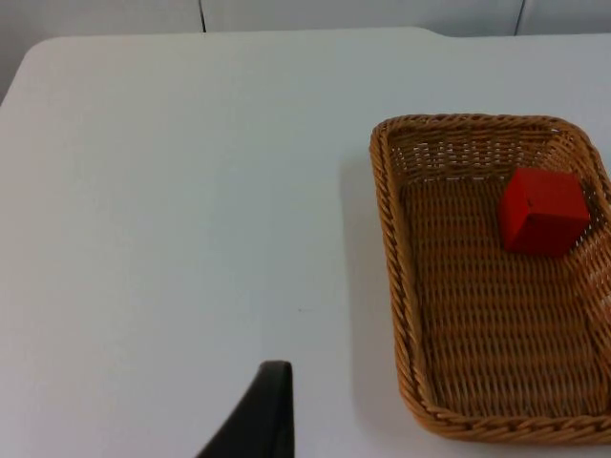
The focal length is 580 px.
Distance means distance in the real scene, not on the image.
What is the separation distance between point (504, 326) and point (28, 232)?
1.355 ft

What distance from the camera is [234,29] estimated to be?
751mm

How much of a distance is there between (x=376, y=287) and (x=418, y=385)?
13.3 cm

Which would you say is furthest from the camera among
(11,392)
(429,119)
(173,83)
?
(173,83)

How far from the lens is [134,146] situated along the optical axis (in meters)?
0.602

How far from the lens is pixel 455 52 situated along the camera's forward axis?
71.7 centimetres

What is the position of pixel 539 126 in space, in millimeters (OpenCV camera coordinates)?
(208, -102, 532)

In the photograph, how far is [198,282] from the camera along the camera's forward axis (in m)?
0.490

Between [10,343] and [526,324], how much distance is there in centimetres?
39.5

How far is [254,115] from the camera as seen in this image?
63.7 centimetres

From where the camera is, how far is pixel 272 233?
525mm

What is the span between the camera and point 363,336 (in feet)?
1.493

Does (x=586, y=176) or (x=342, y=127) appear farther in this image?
(x=342, y=127)

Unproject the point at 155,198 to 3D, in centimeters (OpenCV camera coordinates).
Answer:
(-14.5, -3.8, 55.4)

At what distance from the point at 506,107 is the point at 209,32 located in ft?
1.236

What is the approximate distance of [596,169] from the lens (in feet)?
1.639

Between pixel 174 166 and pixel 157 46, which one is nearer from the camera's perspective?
pixel 174 166

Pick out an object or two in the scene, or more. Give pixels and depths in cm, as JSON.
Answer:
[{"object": "basket", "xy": [488, 278], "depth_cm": 47.9}, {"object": "cube", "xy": [543, 211], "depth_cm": 45.6}]
